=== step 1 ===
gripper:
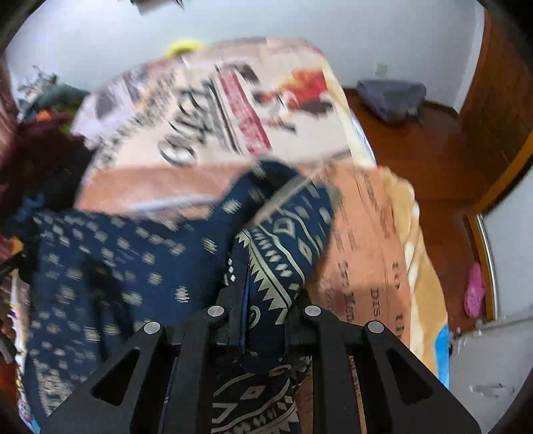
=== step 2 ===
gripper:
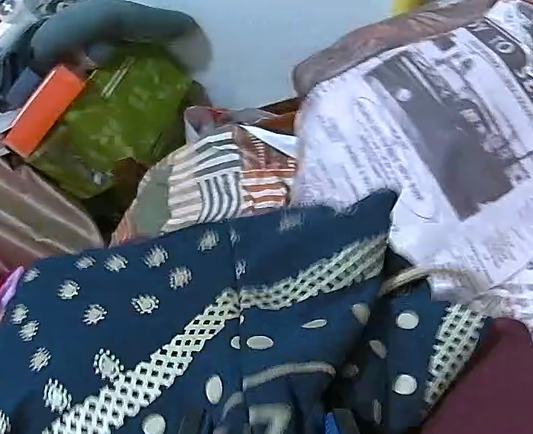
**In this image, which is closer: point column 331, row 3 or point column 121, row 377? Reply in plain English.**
Between point column 331, row 3 and point column 121, row 377, the lens is nearest to point column 121, row 377.

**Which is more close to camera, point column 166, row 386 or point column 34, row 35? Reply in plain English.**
Of point column 166, row 386 and point column 34, row 35, the shallower in depth is point column 166, row 386.

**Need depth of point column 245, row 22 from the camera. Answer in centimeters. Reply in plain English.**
The camera sees point column 245, row 22 at a depth of 133.3 cm.

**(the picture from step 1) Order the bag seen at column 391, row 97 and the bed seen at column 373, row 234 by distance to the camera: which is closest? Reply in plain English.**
Between the bag seen at column 391, row 97 and the bed seen at column 373, row 234, the lens is nearest to the bed.

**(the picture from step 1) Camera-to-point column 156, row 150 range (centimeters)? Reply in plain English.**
Seen from the camera, point column 156, row 150 lies at a depth of 25.9 cm.

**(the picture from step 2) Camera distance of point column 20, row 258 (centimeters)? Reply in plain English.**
The distance from the camera to point column 20, row 258 is 145.1 cm.

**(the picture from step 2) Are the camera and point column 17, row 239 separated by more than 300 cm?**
Nope

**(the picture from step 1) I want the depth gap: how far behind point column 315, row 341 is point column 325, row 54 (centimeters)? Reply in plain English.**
How much farther point column 325, row 54 is than point column 315, row 341 from the camera: 83.7 cm.

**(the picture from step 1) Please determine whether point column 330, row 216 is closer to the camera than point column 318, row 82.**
Yep

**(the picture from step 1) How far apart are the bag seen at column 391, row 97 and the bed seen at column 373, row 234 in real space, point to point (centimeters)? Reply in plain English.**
Going straight from the bag seen at column 391, row 97 to the bed seen at column 373, row 234 covers 115.4 cm.

